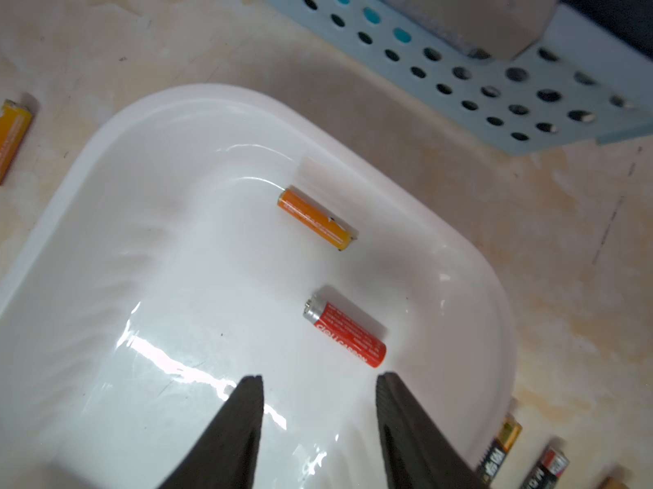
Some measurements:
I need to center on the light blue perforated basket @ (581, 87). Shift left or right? right
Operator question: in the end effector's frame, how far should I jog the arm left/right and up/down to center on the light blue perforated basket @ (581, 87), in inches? The alignment correction needed for the light blue perforated basket @ (581, 87) in the gripper's own frame is 3.6 inches to the right and 3.5 inches up.
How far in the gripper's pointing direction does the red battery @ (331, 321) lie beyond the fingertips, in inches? Around 2.0 inches forward.
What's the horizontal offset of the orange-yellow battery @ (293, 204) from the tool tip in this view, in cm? For the orange-yellow battery @ (293, 204): 1.3 centimetres to the left.
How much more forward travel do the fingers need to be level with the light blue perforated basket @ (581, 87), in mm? Around 46 millimetres forward.
